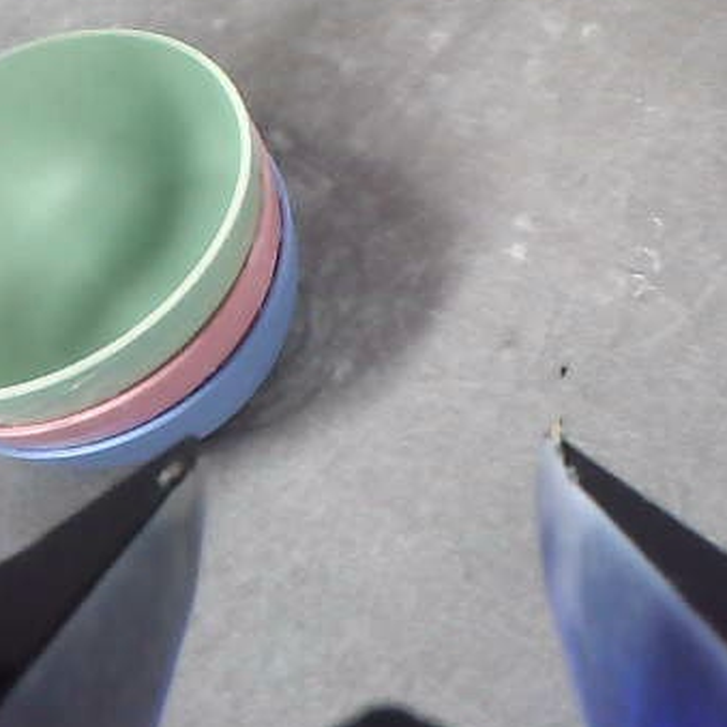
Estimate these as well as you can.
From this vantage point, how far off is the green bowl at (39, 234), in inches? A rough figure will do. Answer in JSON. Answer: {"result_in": 16}
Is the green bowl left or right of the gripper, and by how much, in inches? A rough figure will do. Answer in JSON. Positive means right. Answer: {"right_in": -5}
